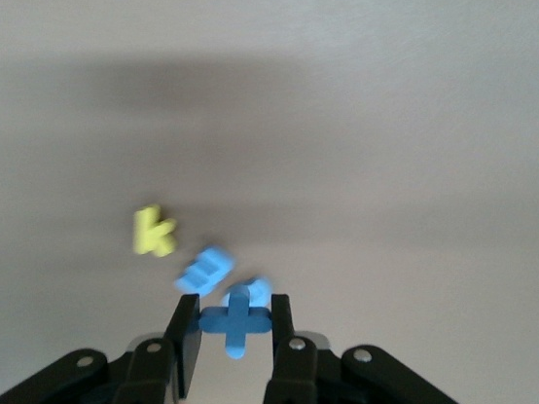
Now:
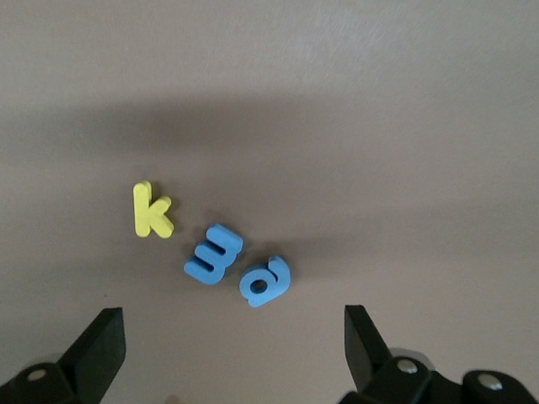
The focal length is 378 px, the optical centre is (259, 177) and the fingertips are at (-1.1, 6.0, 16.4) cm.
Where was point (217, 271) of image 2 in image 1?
[205, 287]
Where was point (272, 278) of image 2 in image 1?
[254, 295]
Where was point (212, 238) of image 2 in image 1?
[206, 259]
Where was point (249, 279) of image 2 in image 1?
[234, 295]
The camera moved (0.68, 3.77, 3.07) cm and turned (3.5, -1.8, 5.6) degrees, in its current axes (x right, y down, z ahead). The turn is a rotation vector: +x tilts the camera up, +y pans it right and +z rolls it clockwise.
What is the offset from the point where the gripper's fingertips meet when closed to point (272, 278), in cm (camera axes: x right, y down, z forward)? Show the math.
Same point in image 1: (254, 295)
Lens distortion: small
Without the rotation = (254, 295) rotated by (-3.5, 1.8, -5.6) degrees = (279, 320)
Disparity in y = 320 - 278 = 42 px
Pixels from centre = 320 - 177 = 143 px
Depth = (focal length * move down - pixels from centre * move ahead) / disparity = (378 * 3.77 - 143 * 3.07) / 42 = (1425.06 - 439.01) / 42 = 986.05 / 42 = 23.5 cm
Right of the camera = (x - centre x) * depth / focal length = (272 - 259) * 23.5 / 378 = 0.8 cm
Down from the camera = (y - centre y) * depth / focal length = (278 - 177) * 23.5 / 378 = 6.3 cm
Offset = (right, down, depth) - fingertips = (0.8, 6.3, 23.5) - (-1.1, 6.0, 16.4) = (1.9, 0.3, 7.1) cm
If I closed now, would that point be between the fingertips? no
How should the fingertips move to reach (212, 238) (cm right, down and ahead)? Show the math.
Same point in image 1: (206, 259)
Lens distortion: small
Without the rotation = (206, 259) rotated by (-3.5, 1.8, -5.6) degrees = (227, 287)
Disparity in y = 287 - 238 = 49 px
Pixels from centre = 287 - 177 = 110 px
Depth = (focal length * move down - pixels from centre * move ahead) / disparity = (378 * 3.77 - 110 * 3.07) / 49 = (1425.06 - 337.7) / 49 = 1087.36 / 49 = 22.2 cm
Right of the camera = (x - centre x) * depth / focal length = (212 - 259) * 22.2 / 378 = -2.8 cm
Down from the camera = (y - centre y) * depth / focal length = (238 - 177) * 22.2 / 378 = 3.6 cm
Offset = (right, down, depth) - fingertips = (-2.8, 3.6, 22.2) - (-1.1, 6.0, 16.4) = (-1.7, -2.4, 5.8) cm
If I closed now, would that point be between the fingertips? no
